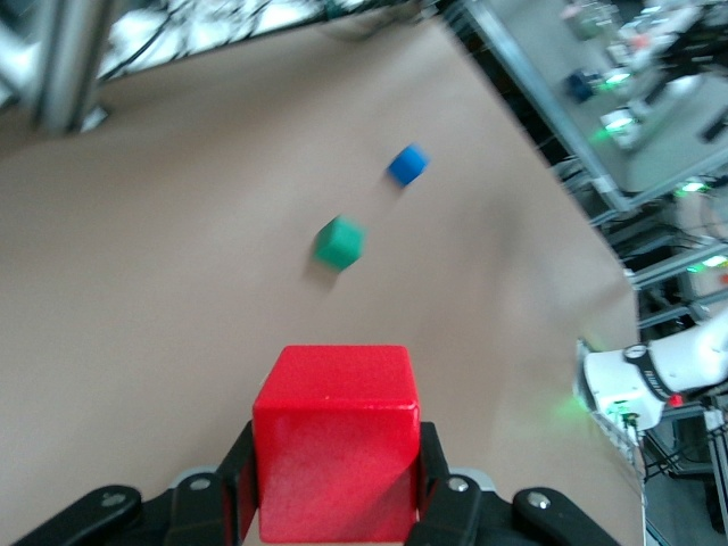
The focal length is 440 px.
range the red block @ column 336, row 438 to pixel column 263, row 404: 0.9 inches.
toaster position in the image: Not visible.
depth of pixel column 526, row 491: 4.3 inches.
